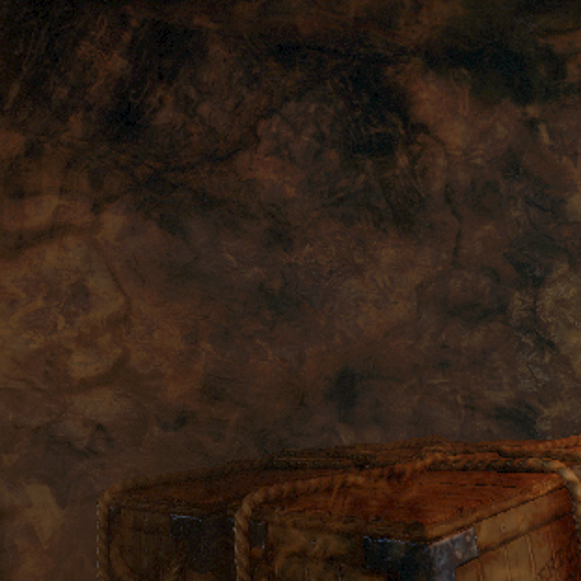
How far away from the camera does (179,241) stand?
6.29 metres

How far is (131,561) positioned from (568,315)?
17.7ft

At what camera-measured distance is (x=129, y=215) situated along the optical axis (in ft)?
18.9

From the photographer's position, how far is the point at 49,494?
5392 millimetres

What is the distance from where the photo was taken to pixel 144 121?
5.14m

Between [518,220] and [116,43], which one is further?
[518,220]

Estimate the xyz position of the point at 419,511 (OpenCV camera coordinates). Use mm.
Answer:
(407, 680, 1913)

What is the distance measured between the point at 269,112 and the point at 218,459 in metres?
3.39

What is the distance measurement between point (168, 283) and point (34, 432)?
5.84 feet

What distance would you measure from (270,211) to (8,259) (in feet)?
8.35

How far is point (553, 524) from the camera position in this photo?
230 centimetres

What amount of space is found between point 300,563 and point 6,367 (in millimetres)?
3972

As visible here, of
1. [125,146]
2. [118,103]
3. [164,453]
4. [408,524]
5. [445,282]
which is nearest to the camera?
[408,524]

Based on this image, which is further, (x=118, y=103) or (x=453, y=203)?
(x=453, y=203)

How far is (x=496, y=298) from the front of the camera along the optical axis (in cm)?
720

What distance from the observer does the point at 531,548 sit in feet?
7.11

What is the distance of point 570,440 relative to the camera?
3085 millimetres

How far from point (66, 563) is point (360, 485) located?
321 cm

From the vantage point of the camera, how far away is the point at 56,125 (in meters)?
4.76

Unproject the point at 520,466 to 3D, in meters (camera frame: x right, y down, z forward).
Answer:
(0.93, 0.70, 2.45)

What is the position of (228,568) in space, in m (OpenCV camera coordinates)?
(-0.26, 1.15, 2.60)

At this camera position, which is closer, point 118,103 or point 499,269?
point 118,103

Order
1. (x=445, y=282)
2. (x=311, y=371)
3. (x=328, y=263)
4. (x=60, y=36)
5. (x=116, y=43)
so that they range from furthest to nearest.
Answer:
(x=445, y=282) → (x=328, y=263) → (x=311, y=371) → (x=116, y=43) → (x=60, y=36)
